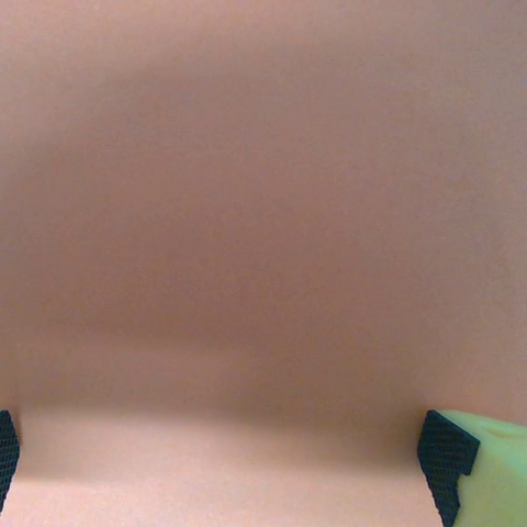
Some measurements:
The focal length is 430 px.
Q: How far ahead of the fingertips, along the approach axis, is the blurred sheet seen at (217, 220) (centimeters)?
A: 1.4 cm
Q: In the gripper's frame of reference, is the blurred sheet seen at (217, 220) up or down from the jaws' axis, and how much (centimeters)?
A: up: 4.3 cm
